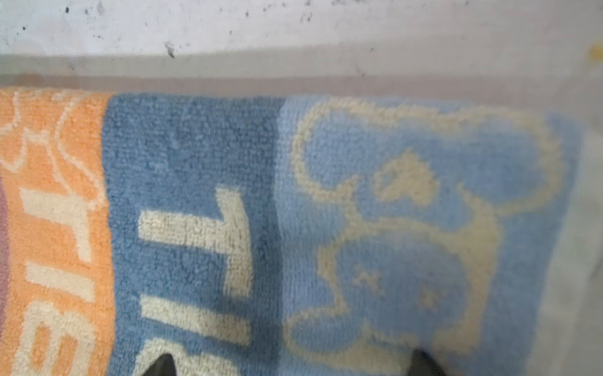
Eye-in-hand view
What's the 3D distance the spot at [296, 8] to the spot at [322, 73]? Tell me briefly. -> Estimated: 0.8 inches.
What's the 3D distance the spot at [585, 31] to the spot at [355, 32]? Tell me briefly. -> Estimated: 2.2 inches.
What's the 3D distance the spot at [243, 251] to the spot at [536, 238]? Tell me briefly. -> Estimated: 3.0 inches.
So is the spot at [296, 8] further from the camera than 2.7 inches, would you say? Reply YES or NO. -> YES
What is the distance between the camera and the spot at [259, 166]? Answer in a sentence. -> I'd estimate 3.7 inches.
